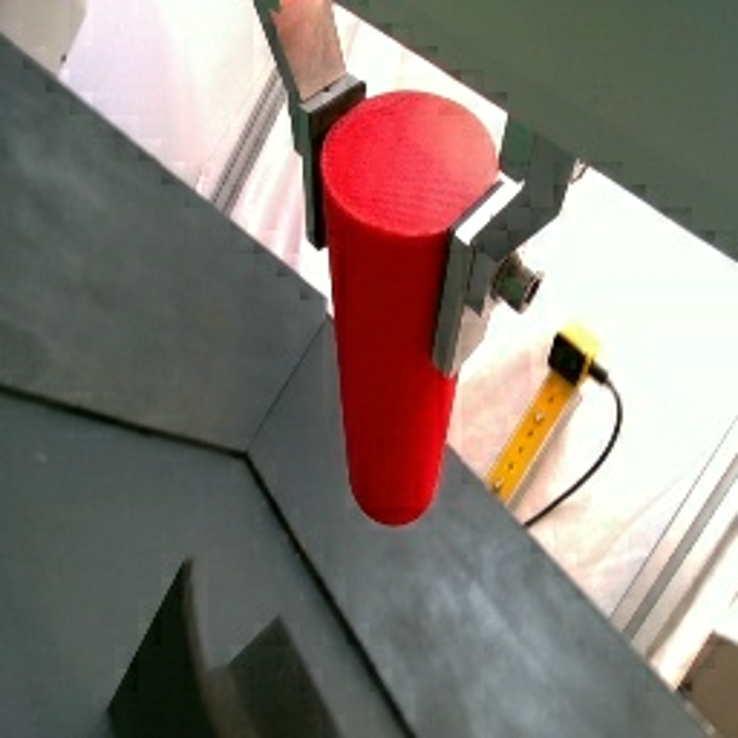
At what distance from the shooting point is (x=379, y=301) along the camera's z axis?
0.413 ft

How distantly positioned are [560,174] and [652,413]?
0.541 m

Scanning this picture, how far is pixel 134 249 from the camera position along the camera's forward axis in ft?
1.406

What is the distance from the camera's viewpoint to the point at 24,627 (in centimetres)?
23.0

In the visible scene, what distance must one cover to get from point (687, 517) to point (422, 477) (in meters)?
0.429

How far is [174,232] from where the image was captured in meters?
0.468

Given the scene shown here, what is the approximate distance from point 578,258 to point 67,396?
0.613 meters

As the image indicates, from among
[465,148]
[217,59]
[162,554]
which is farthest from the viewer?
[217,59]

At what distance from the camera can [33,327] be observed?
0.351 meters

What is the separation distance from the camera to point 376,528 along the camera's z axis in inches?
18.69

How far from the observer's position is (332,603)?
434 millimetres

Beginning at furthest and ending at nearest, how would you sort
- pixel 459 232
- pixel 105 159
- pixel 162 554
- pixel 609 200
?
1. pixel 609 200
2. pixel 105 159
3. pixel 162 554
4. pixel 459 232

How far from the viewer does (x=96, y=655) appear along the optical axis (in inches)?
9.62

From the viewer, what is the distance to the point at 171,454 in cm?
43.6

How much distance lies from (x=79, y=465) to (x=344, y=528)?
248 mm

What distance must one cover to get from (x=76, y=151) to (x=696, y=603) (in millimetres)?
667

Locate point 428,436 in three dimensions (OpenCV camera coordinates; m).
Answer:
(0.025, 0.018, 0.170)

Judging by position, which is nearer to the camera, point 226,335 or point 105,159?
point 105,159

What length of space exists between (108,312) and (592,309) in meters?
0.568

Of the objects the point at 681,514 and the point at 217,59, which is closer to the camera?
the point at 681,514

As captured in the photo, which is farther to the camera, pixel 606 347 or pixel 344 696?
pixel 606 347

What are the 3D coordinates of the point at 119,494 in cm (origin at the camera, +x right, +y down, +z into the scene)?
(-18.6, 7.1, 34.6)

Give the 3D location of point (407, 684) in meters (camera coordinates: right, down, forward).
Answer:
(0.041, 0.203, 0.388)
